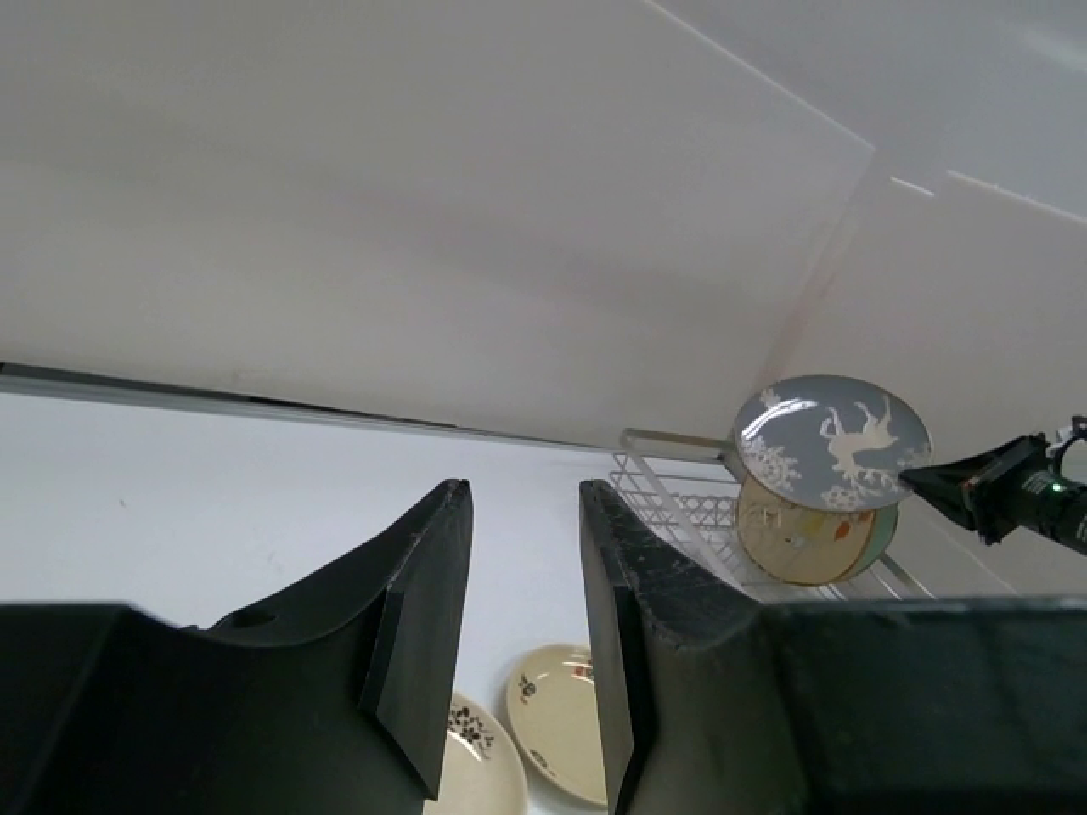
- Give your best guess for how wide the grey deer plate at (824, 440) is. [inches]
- 7.9 inches
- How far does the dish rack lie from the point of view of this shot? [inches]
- 38.2 inches
